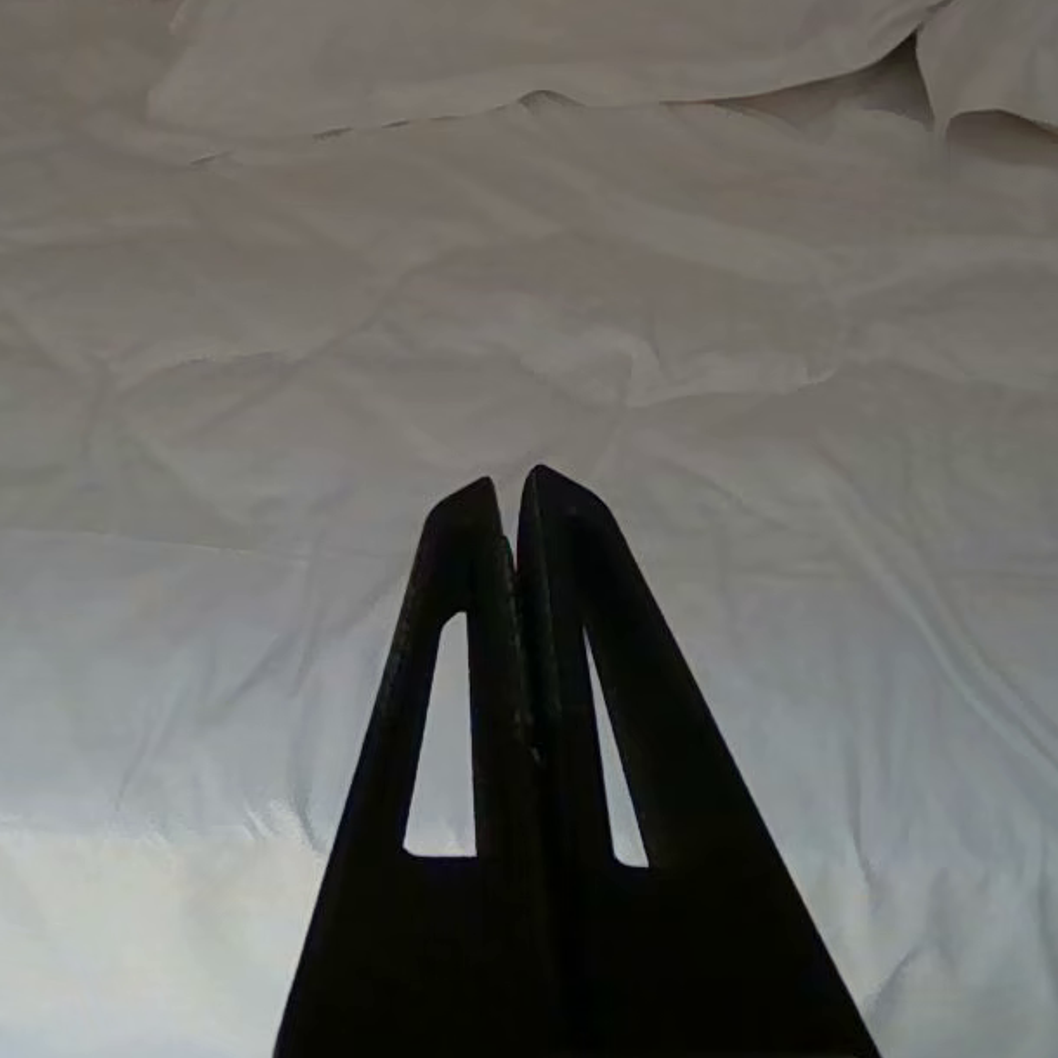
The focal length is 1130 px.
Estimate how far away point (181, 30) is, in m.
0.94
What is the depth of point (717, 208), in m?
0.80
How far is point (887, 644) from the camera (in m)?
0.51
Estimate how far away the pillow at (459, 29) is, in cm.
91.3
